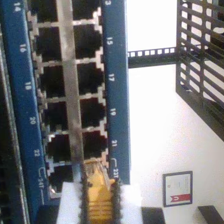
I'm wondering how far pixel (201, 164) is from the blue switch near (116, 52). [m]

3.63

What's the spatial distance between pixel (22, 146) and pixel (165, 137)? [m]

3.12

Q: distance between pixel (218, 49) and pixel (181, 222)? [m]

3.71

Which is nearer in depth, pixel (22, 146) or pixel (218, 169)?

pixel (22, 146)

Which is the more distant of the blue switch near (116, 52) and pixel (165, 137)?

pixel (165, 137)

What distance is pixel (201, 164) from the camera at? [m]

3.65

Depth of pixel (218, 49) from the viewer? [m]

0.45

